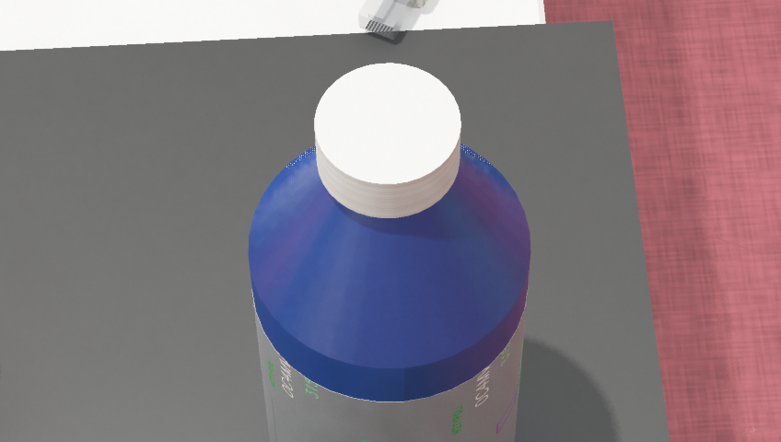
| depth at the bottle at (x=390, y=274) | 469mm. |
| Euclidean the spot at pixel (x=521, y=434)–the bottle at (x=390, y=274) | 136mm. |
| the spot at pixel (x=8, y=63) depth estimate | 658mm. |
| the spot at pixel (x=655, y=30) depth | 1418mm. |
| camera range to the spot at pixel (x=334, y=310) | 476mm. |
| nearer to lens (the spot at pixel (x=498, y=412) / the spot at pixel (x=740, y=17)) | The spot at pixel (x=498, y=412). |
